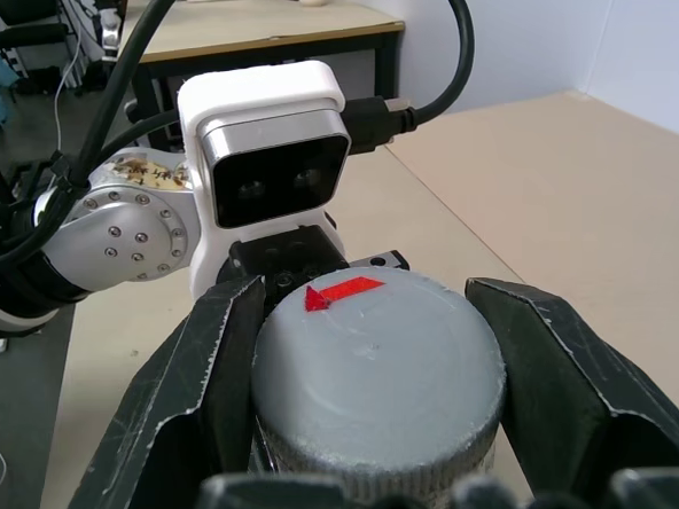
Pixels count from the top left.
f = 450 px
Depth to the ribbed lid at pixel (379, 370), please.
Answer:
About 8.1 cm.
Is the gap between the camera and the spot at pixel (353, 452) smaller than 3.2 cm?
Answer:
No.
Tell me if the spot at pixel (555, 298) is beyond 20 cm from the camera.
Answer:
No.
What's the range from the camera to the spot at pixel (195, 86)?
Answer:
About 12.8 cm.
How far away from the viewer does the spot at pixel (413, 310) sit?
Answer:
About 9.2 cm.
What's the as-the-crow-flies distance from the ribbed lid at pixel (379, 370) to the spot at pixel (353, 452)?
Answer:
About 1.5 cm.
What's the depth to the spot at pixel (332, 346)?
Answer:
About 8.5 cm.
How long would a straight line from the spot at pixel (332, 346) to the spot at pixel (465, 421) be?
Answer:
About 2.6 cm.
